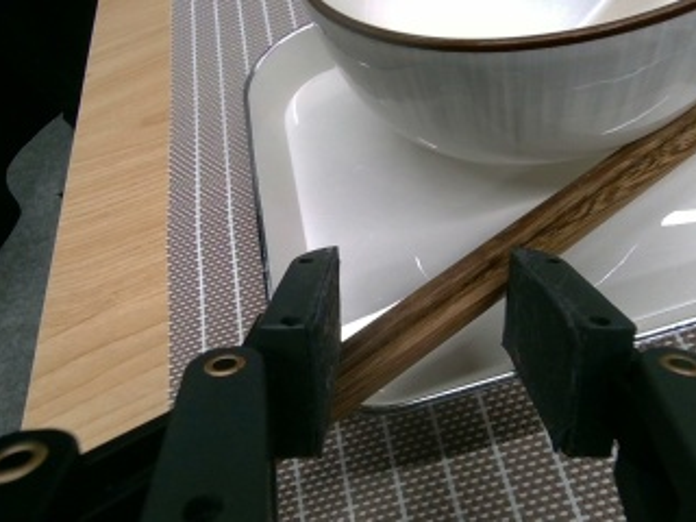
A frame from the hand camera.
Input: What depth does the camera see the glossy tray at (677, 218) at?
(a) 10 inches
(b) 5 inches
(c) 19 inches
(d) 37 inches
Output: b
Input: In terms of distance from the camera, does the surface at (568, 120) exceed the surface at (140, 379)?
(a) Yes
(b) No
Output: b
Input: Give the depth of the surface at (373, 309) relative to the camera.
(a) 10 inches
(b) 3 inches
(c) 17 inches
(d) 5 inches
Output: d
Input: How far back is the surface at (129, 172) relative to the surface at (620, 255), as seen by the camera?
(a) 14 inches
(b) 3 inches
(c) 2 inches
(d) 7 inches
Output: b
